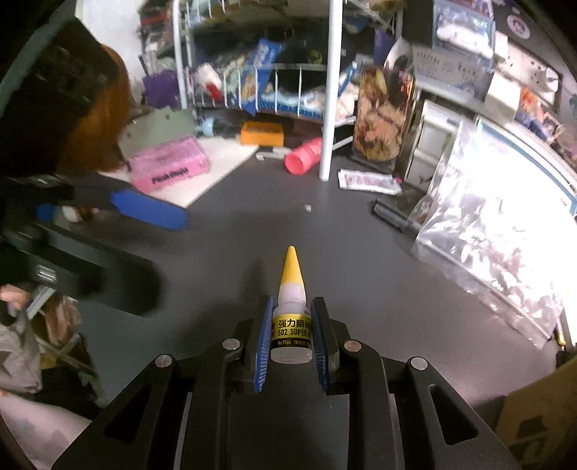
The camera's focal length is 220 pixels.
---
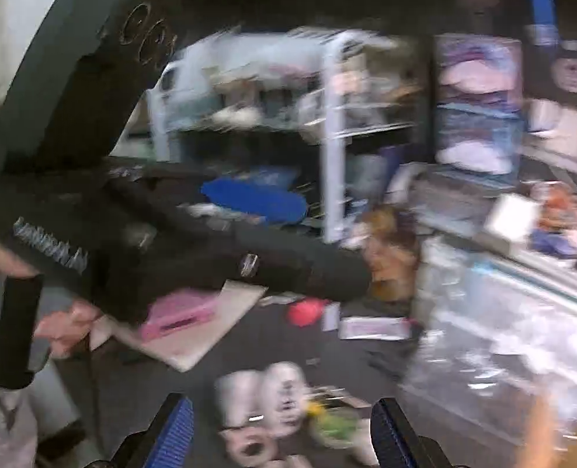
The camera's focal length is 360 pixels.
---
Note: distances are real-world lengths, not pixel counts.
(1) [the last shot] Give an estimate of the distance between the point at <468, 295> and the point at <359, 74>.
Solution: ~11.0 in
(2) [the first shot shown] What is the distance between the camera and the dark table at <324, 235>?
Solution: Close to 8.2 in.
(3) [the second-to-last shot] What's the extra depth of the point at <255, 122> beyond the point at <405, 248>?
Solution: My estimate is 6.1 in.
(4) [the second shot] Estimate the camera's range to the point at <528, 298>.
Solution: Roughly 12.7 in from the viewpoint.
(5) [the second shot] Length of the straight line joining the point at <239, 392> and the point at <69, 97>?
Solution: Approximately 11.6 in.
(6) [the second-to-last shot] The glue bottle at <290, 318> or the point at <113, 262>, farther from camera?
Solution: Farther: the glue bottle at <290, 318>
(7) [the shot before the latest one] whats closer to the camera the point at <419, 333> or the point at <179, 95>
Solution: The point at <419, 333> is closer.
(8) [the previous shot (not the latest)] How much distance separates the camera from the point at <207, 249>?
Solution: I'd estimate 7.7 in.
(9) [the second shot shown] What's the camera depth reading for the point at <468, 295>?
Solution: Close to 14.1 in.
